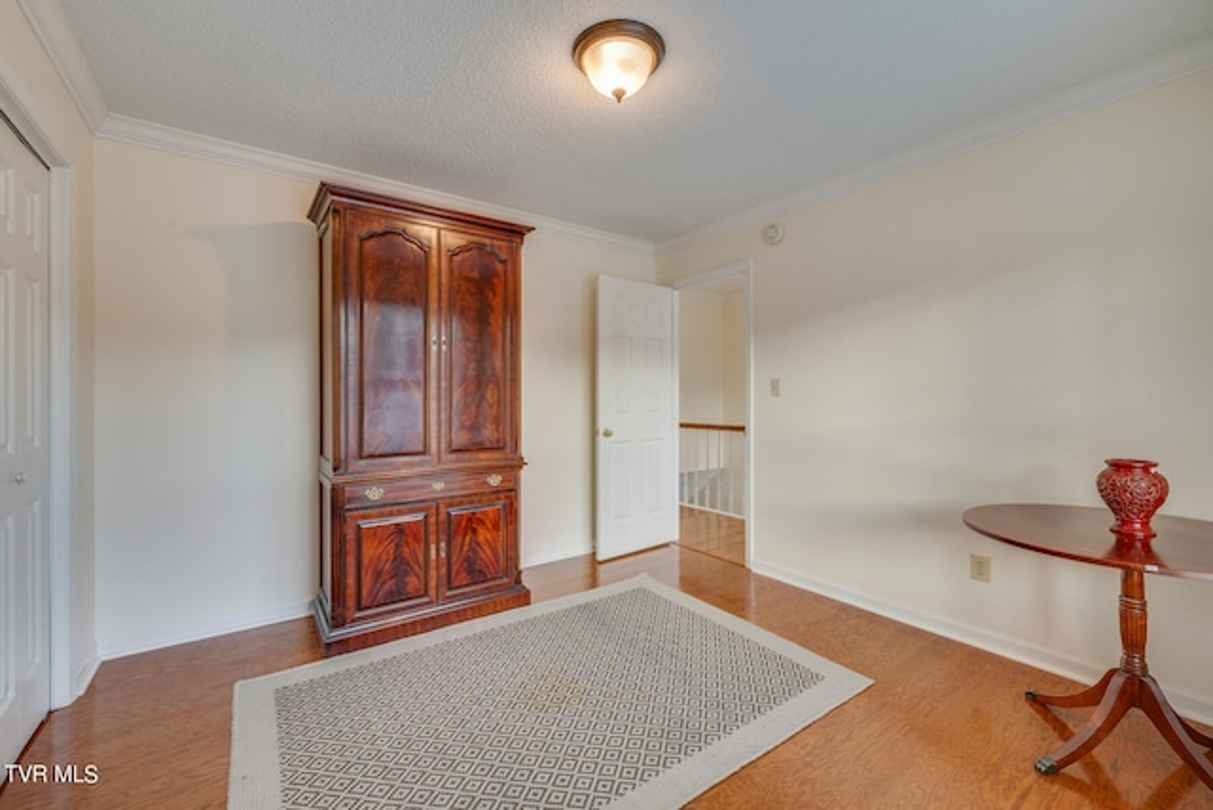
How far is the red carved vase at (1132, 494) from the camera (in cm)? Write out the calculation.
Opposite edges: (1133, 458), (1133, 540)
Physical size: about 26.2 cm
Apparent size = 540 - 458 = 82 px
Focal length: about 510 px
Distance from the camera = focal length * physical size / apparent size = 510 * 26.2 / 82 = 163.0 cm
